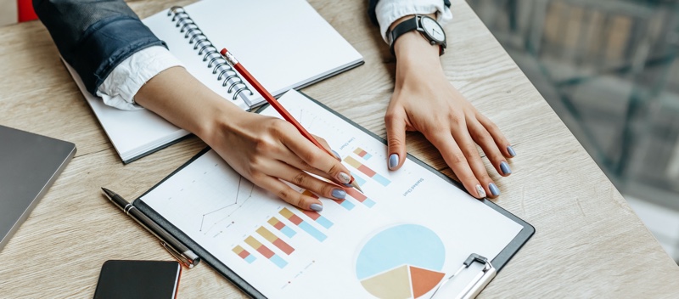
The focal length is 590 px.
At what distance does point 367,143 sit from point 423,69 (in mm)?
156

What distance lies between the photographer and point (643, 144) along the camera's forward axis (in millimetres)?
1584

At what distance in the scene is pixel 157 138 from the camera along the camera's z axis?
82cm

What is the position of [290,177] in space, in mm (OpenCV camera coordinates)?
(-63, 37, 764)

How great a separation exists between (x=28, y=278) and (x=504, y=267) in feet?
1.81

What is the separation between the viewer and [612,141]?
1.61 metres

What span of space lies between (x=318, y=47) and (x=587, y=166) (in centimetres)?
43

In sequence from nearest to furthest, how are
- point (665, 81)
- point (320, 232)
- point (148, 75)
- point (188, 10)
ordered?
point (320, 232)
point (148, 75)
point (188, 10)
point (665, 81)

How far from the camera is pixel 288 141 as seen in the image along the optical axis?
0.75m

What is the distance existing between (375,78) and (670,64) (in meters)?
0.97

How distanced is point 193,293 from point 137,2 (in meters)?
0.60

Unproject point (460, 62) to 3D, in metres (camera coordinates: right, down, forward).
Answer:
(0.19, -0.14, 0.94)

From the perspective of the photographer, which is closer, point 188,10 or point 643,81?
point 188,10

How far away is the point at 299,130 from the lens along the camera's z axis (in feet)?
2.50

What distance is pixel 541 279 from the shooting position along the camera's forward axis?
2.20ft

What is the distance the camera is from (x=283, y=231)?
2.35 ft

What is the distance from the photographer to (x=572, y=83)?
1.65m

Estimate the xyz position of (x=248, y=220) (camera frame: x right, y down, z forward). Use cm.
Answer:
(-11, 9, 73)

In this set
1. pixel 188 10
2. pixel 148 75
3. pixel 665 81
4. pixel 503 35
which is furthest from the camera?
pixel 503 35

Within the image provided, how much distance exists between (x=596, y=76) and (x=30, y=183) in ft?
4.73

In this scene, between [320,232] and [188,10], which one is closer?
[320,232]

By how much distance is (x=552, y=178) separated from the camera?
0.77m
